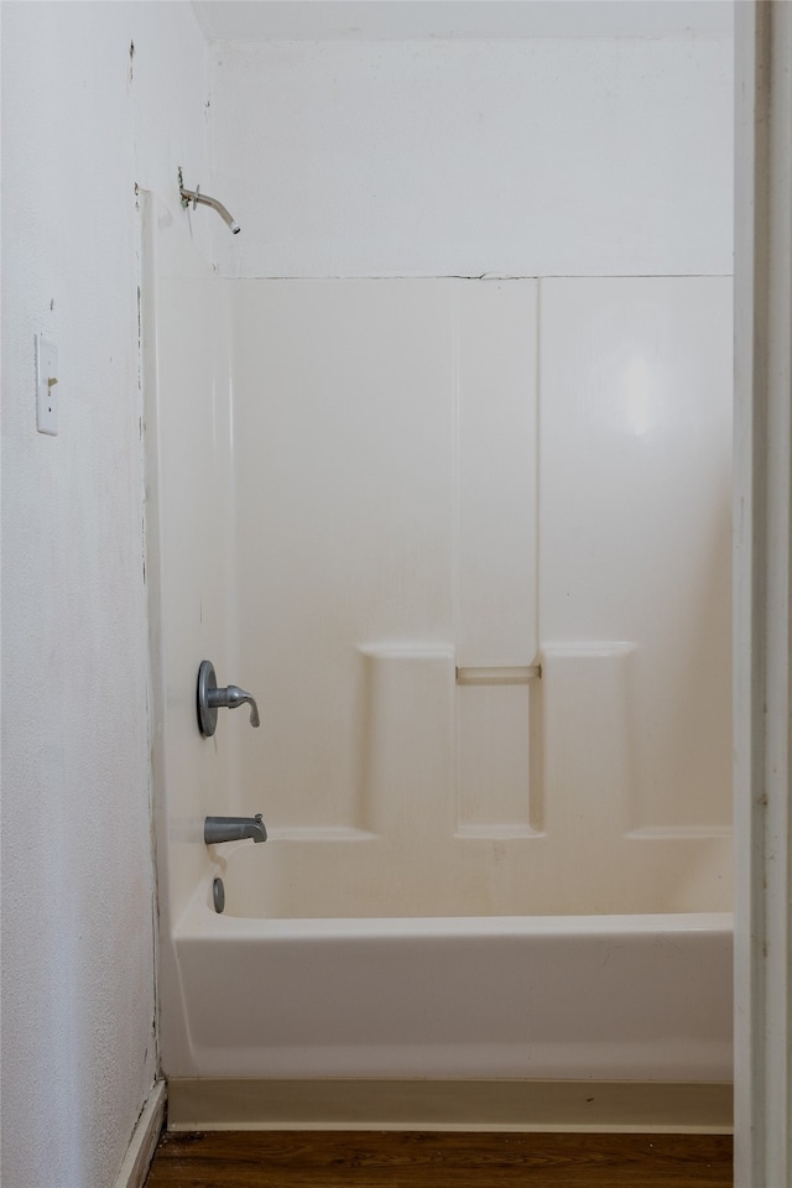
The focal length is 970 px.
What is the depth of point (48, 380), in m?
1.205
